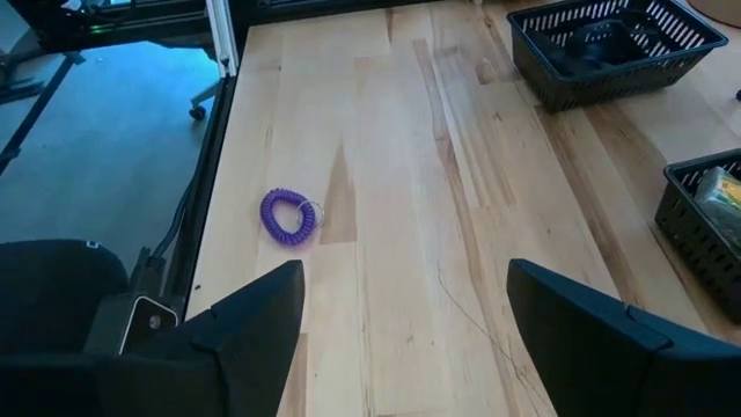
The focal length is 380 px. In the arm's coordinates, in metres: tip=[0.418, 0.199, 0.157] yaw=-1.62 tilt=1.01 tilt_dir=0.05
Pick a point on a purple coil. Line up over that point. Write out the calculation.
Purple coil: pixel (287, 217)
Spot straight below the gripper: (436, 388)
Error right in the picture ≈ -0.114 m
Error up in the picture ≈ 0.138 m
Picture right, in the arm's axes = (cos(yaw), sin(yaw)) = (cos(-1.62), sin(-1.62)) = (-0.049, -0.999)
Picture up, in the arm's axes = (-sin(yaw), cos(yaw)) = (0.999, -0.049)
Move = error right × picture right + error up × picture up = -0.114 × (-0.049, -0.999) + 0.138 × (0.999, -0.049) = (0.143, 0.107) m
New position = tip + move = (0.418, 0.199) + (0.143, 0.107) = (0.561, 0.306) m
Length of the move = √(0.143² + 0.107²) = 0.179 m
Lined up to begin with (within 0.02 m)? 0.179 ≥ 0.02, so no
